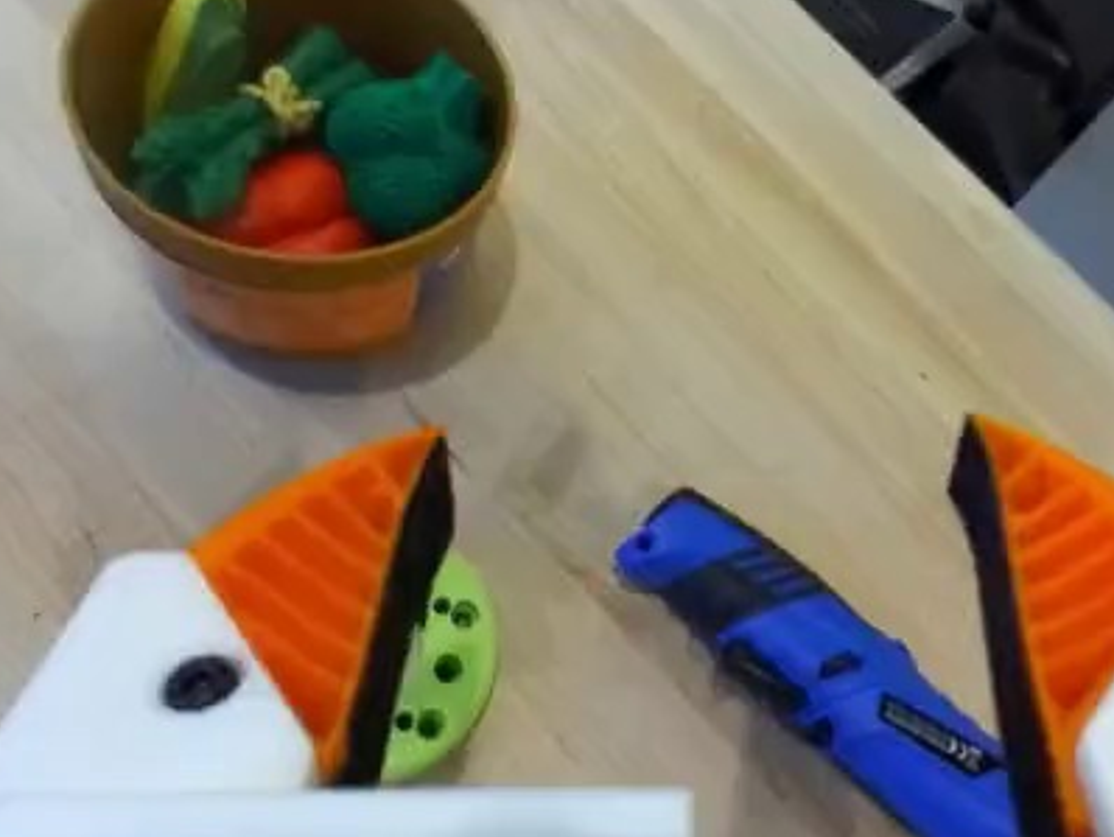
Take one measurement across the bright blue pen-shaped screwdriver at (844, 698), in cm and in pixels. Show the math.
Real size ≈ 4.9 cm
Endpoints: (809, 739), (895, 640)
Apparent size = √((895 − 809)² + (739 − 640)²) = 131 px
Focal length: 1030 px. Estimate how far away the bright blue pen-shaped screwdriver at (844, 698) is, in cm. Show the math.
Depth = focal length × real size ÷ apparent size = 1030 × 4.9 ÷ 131 = 38.5 cm
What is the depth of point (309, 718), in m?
0.116
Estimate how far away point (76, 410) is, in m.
0.370
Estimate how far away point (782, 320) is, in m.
0.475
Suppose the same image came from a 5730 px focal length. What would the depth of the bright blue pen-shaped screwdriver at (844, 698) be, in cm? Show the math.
Depth = focal length × real size ÷ apparent size = 5730 × 4.9 ÷ 131 = 214.3 cm
